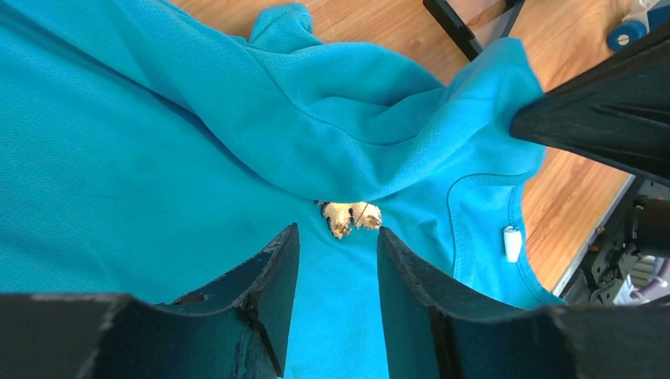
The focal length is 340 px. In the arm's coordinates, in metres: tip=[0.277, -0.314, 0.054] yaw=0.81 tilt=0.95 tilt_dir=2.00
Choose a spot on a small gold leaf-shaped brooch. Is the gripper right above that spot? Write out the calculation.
Small gold leaf-shaped brooch: at (338, 212)
Going straight down, the gripper lands at: (301, 221)
Offset right in the picture ~ 0.019 m
Offset up in the picture ~ 0.004 m
Picture right, in the arm's axes = (cos(yaw), sin(yaw)) = (cos(0.81), sin(0.81)) = (0.689, 0.724)
Picture up, in the arm's axes = (-sin(yaw), cos(yaw)) = (-0.724, 0.689)
Move = offset right * picture right + offset up * picture up = 0.019 * (0.689, 0.724) + 0.004 * (-0.724, 0.689) = (0.010, 0.017) m
Target = tip + move = (0.277, -0.314) + (0.010, 0.017) = (0.287, -0.297) m
Distance to move = sqrt(0.010**2 + 0.017**2) = 0.01972 m
Lined up (within 0.02 m)? 0.01972 < 0.02, so yes
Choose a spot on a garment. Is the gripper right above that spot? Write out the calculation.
Garment: at (185, 129)
Going straight down, the gripper lands at: (301, 221)
Offset right in the picture ~ -0.058 m
Offset up in the picture ~ 0.045 m
Picture right, in the arm's axes = (cos(yaw), sin(yaw)) = (cos(0.81), sin(0.81)) = (0.689, 0.724)
Picture up, in the arm's axes = (-sin(yaw), cos(yaw)) = (-0.724, 0.689)
Move = offset right * picture right + offset up * picture up = -0.058 * (0.689, 0.724) + 0.045 * (-0.724, 0.689) = (-0.073, -0.011) m
Target = tip + move = (0.277, -0.314) + (-0.073, -0.011) = (0.204, -0.325) m
Distance to move = sqrt((-0.073)**2 + (-0.011)**2) = 0.074 m
Lined up (within 0.02 m)? 0.074 >= 0.02, so no
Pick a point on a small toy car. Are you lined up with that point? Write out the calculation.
Small toy car: at (648, 16)
Going straight down, the gripper lands at: (301, 221)
Offset right in the picture ~ 0.329 m
Offset up in the picture ~ 0.177 m
Picture right, in the arm's axes = (cos(yaw), sin(yaw)) = (cos(0.81), sin(0.81)) = (0.689, 0.724)
Picture up, in the arm's axes = (-sin(yaw), cos(yaw)) = (-0.724, 0.689)
Move = offset right * picture right + offset up * picture up = 0.329 * (0.689, 0.724) + 0.177 * (-0.724, 0.689) = (0.099, 0.360) m
Target = tip + move = (0.277, -0.314) + (0.099, 0.360) = (0.376, 0.046) m
Distance to move = sqrt(0.099**2 + 0.360**2) = 0.373 m
Lined up (within 0.02 m)? 0.373 >= 0.02, so no
